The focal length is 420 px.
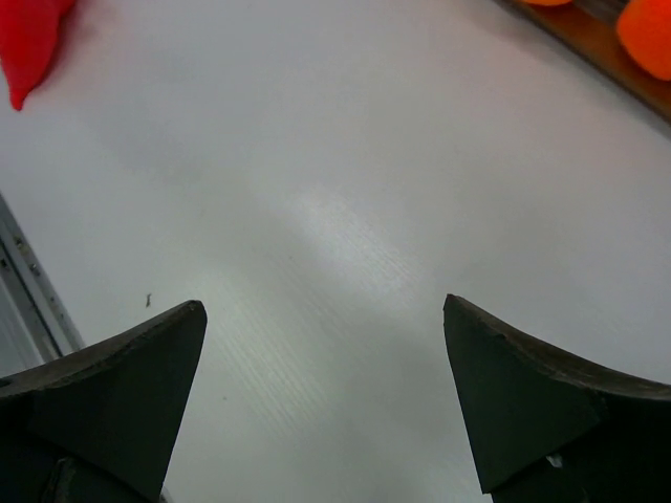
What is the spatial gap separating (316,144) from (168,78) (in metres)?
0.198

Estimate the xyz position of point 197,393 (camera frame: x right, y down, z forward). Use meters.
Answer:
(-0.112, 0.111, 0.329)

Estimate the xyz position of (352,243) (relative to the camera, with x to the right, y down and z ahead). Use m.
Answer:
(0.012, -0.009, 0.333)

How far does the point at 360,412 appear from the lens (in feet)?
0.968

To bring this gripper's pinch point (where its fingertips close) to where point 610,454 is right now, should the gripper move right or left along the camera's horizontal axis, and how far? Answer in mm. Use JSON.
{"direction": "right", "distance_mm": 45}

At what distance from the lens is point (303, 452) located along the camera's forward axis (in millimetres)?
297

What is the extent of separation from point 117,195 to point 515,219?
36.6 centimetres

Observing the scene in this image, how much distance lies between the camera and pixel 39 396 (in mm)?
68

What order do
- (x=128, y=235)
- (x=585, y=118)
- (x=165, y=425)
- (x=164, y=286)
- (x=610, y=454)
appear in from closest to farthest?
(x=610, y=454), (x=165, y=425), (x=585, y=118), (x=164, y=286), (x=128, y=235)

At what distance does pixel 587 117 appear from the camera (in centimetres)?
31.3

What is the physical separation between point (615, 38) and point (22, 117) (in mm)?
598

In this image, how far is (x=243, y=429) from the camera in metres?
0.312

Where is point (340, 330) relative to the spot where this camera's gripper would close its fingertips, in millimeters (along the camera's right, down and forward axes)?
(7, 38, 166)

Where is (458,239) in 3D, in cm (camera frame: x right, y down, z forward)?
(9.1, -1.1, 31.2)

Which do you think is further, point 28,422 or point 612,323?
point 612,323

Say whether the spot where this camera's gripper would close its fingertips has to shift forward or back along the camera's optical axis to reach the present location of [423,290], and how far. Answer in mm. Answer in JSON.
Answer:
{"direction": "forward", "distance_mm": 159}

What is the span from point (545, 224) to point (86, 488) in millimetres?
304

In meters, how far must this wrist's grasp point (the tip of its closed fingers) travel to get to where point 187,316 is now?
0.046

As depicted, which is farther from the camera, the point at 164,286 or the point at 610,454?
the point at 164,286

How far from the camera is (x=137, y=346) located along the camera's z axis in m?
0.100

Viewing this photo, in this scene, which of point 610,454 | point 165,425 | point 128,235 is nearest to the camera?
point 610,454

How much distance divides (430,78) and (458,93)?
3.0 centimetres

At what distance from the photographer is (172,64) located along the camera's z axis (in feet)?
1.449

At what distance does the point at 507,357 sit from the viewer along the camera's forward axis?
0.306ft

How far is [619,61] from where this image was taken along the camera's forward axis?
297mm

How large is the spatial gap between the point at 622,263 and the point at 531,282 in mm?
60

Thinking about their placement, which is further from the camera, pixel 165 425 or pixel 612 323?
pixel 612 323
